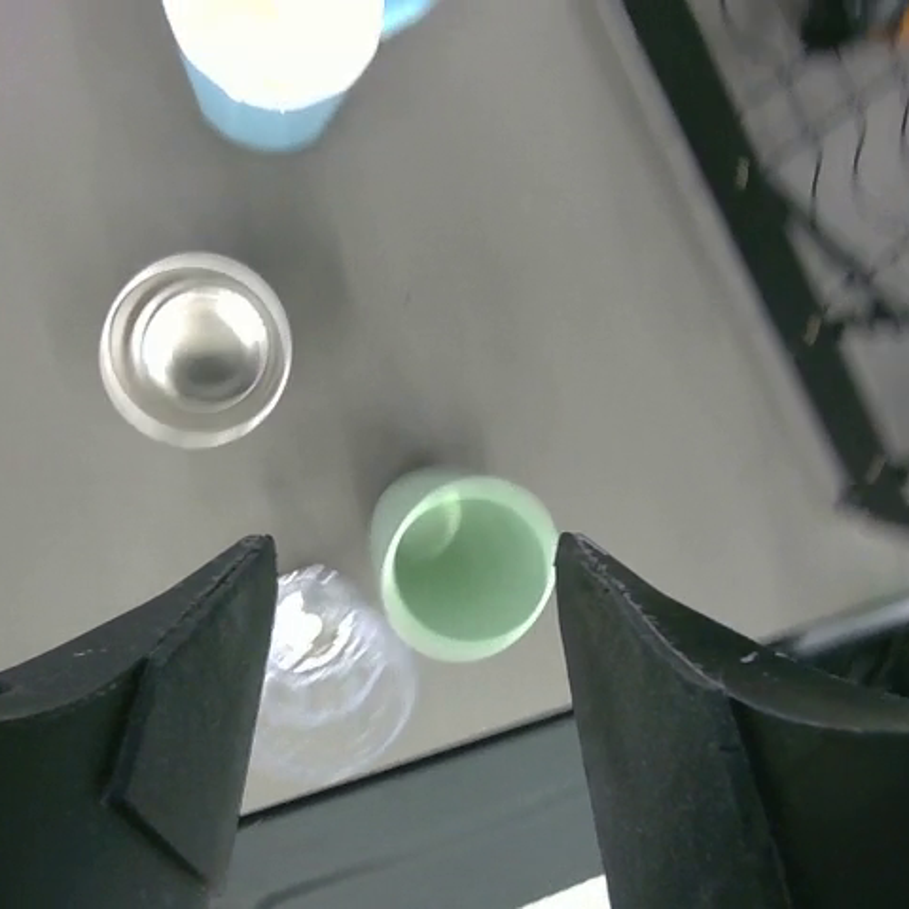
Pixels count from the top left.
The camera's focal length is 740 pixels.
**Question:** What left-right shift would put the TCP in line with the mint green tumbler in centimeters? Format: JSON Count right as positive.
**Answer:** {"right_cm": 2.7}

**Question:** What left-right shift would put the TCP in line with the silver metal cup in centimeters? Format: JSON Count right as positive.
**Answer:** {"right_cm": -11.3}

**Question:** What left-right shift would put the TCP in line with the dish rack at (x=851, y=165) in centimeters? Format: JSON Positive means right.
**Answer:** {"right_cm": 26.1}

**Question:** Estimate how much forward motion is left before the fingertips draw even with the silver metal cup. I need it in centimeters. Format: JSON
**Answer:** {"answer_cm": 21.0}

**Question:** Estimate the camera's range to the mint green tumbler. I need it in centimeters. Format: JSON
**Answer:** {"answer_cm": 42.6}

